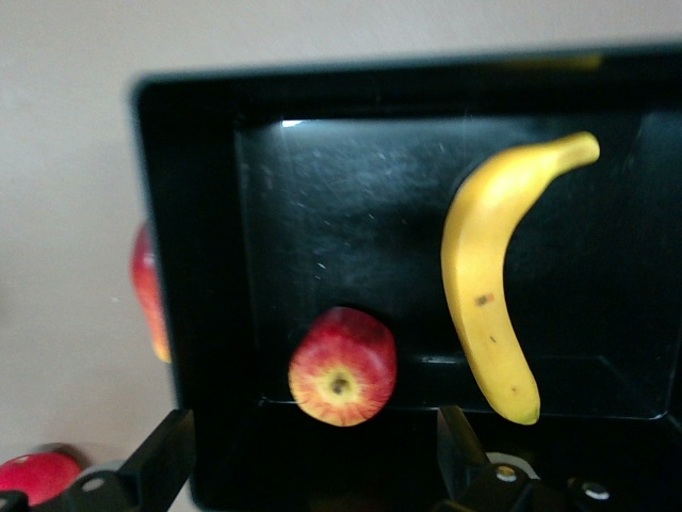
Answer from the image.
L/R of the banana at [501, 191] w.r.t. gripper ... right
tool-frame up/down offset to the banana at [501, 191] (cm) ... 10 up
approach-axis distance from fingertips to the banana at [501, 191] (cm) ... 8
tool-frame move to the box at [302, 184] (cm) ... 2 left, 10 up, 13 forward
